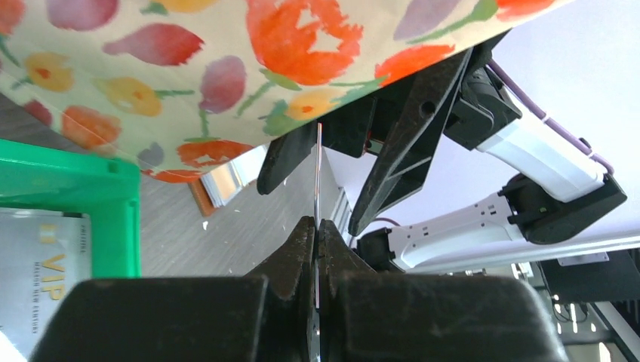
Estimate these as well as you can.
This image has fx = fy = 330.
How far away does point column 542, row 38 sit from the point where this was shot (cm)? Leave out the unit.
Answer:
66.0
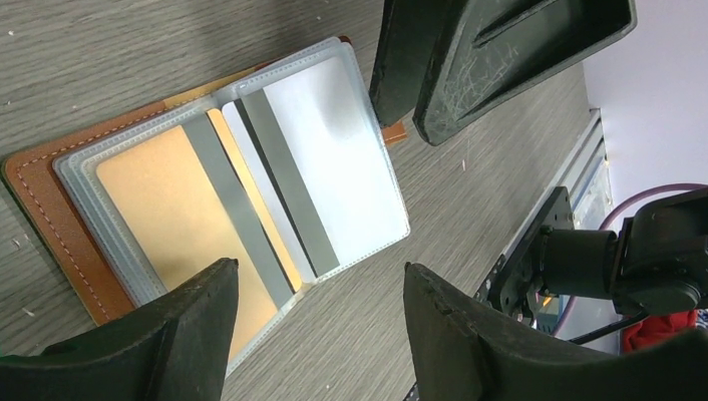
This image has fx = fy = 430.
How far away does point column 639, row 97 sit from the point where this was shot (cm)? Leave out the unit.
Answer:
60.1
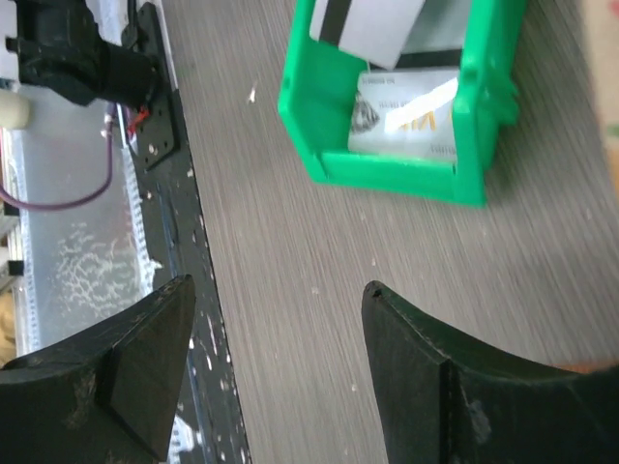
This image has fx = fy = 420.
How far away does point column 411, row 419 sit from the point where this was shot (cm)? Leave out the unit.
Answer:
9.4
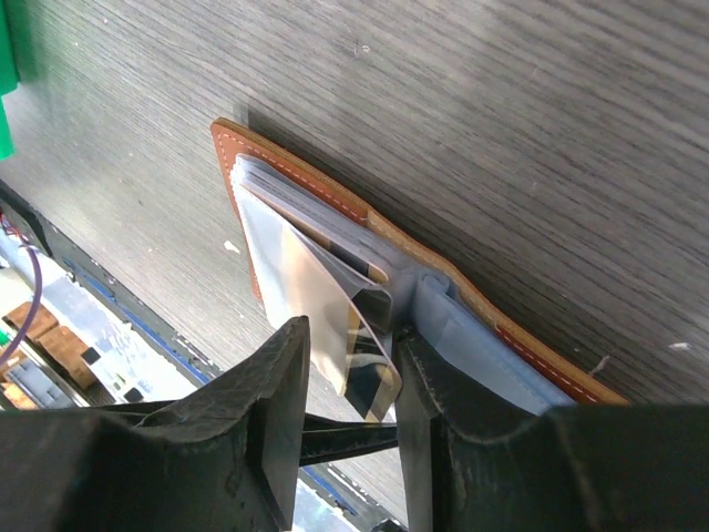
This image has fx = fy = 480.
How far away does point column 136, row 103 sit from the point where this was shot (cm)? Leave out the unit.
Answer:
18.3
